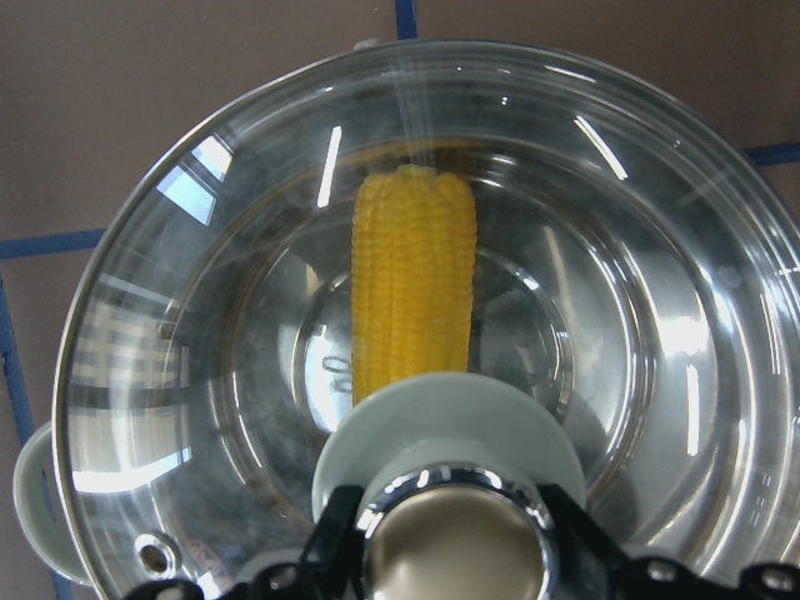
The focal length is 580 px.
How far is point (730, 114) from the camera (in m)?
0.30
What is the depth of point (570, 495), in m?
0.15
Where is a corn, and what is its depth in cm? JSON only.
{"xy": [413, 288], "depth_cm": 22.0}
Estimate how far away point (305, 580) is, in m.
0.11
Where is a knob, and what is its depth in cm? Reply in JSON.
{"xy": [453, 540], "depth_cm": 12.9}
